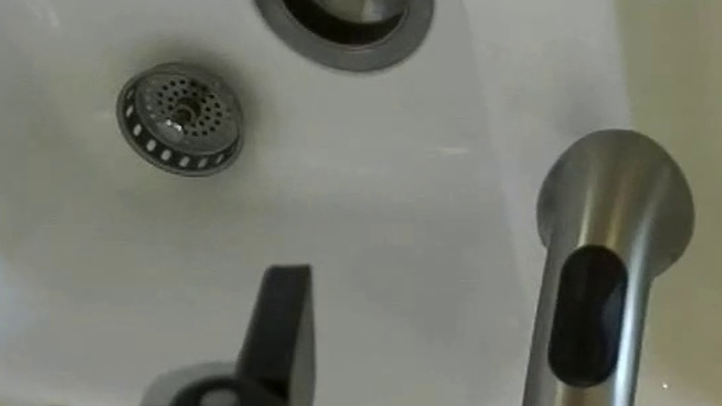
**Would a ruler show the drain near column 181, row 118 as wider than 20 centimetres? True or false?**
false

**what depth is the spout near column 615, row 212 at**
Somewhere near 30.7 centimetres.

